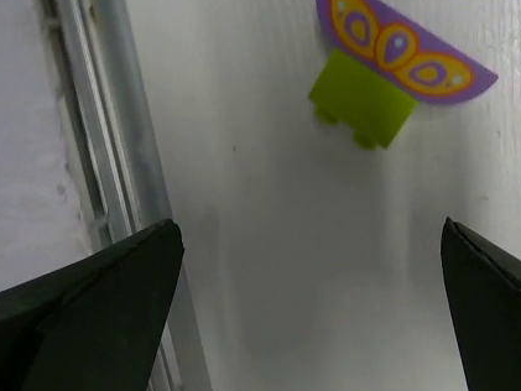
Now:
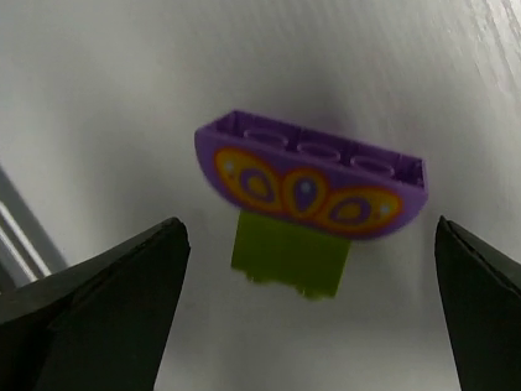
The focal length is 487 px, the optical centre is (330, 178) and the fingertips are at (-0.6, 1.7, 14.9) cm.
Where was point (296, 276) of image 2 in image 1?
[359, 122]
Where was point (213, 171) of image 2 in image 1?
[326, 5]
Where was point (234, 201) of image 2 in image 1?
[334, 37]
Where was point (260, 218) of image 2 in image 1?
[349, 60]
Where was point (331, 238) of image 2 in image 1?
[403, 94]
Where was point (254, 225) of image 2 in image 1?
[341, 65]
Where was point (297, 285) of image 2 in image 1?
[357, 130]
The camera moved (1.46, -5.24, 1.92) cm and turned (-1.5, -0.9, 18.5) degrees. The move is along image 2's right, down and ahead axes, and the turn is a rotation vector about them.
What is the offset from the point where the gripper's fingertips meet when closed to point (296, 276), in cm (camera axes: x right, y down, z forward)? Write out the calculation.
Match in image 1: (359, 122)
Lens distortion: small
Corrected for the turn = (359, 122) rotated by (1.5, 0.9, -18.5) degrees = (345, 102)
Shift in y = 102 - 276 = -174 px
Pixels from centre = 102 - 178 = -76 px
Depth = (focal length × move down - pixels from centre × move ahead) / shift = (487 × (-5.24) - (-76) × 1.92) / (-174) = (-2551.88 - (-145.92)) / (-174) = -2405.96 / (-174) = 13.8 cm
Right of the camera = (x - centre x) × depth / focal length = (296 - 330) × 13.8 / 487 = -1.0 cm
Down from the camera = (y - centre y) × depth / focal length = (276 - 178) × 13.8 / 487 = 2.8 cm
Offset = (right, down, depth) - fingertips = (-1.0, 2.8, 13.8) - (-0.6, 1.7, 14.9) = (-0.4, 1.1, -1.1) cm
If I closed now, would that point be between the fingertips? yes
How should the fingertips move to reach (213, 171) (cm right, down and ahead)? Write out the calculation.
Match in image 1: (326, 5)
Lens distortion: small
Corrected for the turn = (326, 5) rotated by (1.5, 0.9, -18.5) degrees = (276, 0)
Shift in y = 0 - 171 = -171 px
Pixels from centre = 0 - 178 = -178 px
Depth = (focal length × move down - pixels from centre × move ahead) / shift = (487 × (-5.24) - (-178) × 1.92) / (-171) = (-2551.88 - (-341.76)) / (-171) = -2210.12 / (-171) = 12.9 cm
Right of the camera = (x - centre x) × depth / focal length = (213 - 330) × 12.9 / 487 = -3.1 cm
Down from the camera = (y - centre y) × depth / focal length = (171 - 178) × 12.9 / 487 = -0.2 cm
Offset = (right, down, depth) - fingertips = (-3.1, -0.2, 12.9) - (-0.6, 1.7, 14.9) = (-2.5, -1.9, -2.0) cm
If I closed now, would that point be between the fingertips? no
